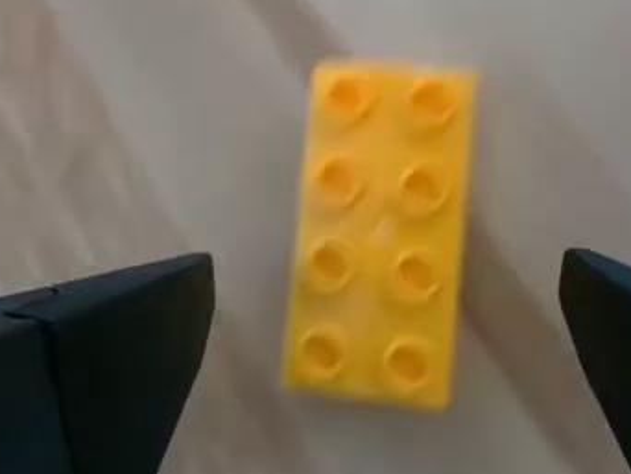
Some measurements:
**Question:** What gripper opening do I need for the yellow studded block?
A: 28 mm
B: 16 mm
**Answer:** A

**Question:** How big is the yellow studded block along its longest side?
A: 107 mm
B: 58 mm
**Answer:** B

